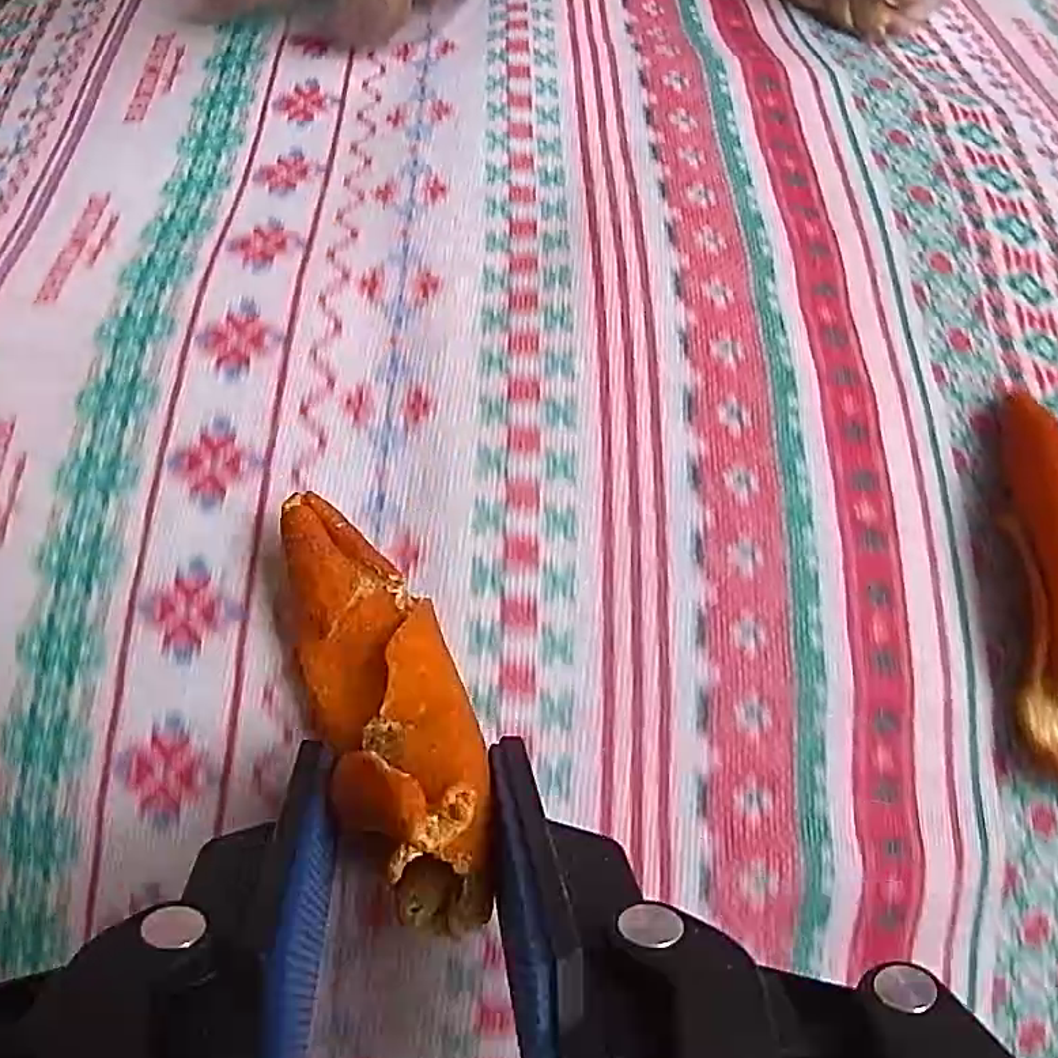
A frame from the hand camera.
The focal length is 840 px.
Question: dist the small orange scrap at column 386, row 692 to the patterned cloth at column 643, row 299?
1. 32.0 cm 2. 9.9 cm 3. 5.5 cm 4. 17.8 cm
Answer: 2

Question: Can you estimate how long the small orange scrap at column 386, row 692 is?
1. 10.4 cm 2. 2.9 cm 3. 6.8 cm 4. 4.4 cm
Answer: 3

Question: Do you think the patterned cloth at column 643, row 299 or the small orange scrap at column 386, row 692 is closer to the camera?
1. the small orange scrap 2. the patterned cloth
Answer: 1

